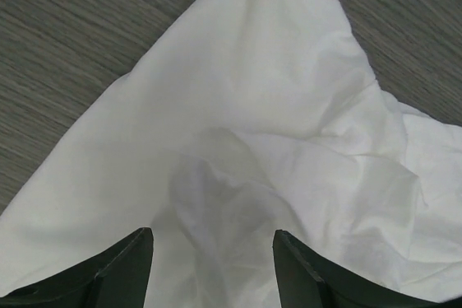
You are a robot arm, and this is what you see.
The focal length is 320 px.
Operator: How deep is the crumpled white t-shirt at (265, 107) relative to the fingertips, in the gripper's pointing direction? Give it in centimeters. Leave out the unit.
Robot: 6.7
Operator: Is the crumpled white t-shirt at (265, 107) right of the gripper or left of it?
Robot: right
